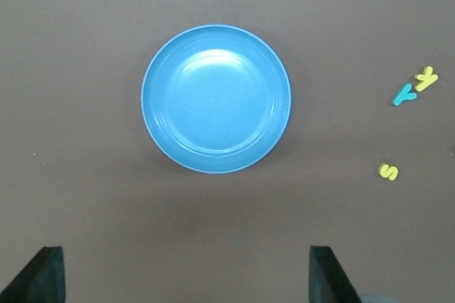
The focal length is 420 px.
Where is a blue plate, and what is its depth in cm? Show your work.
Pixel: (216, 93)
Edges: (141, 99), (290, 99)
Span in pixels = 290 - 141 = 149 px
True span ≈ 19.7 cm
Depth = focal length * true span / span in pixels = 420 * 19.7 / 149 = 55.5 cm
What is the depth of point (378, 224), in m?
0.589
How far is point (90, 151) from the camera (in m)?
0.580
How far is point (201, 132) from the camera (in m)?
0.569
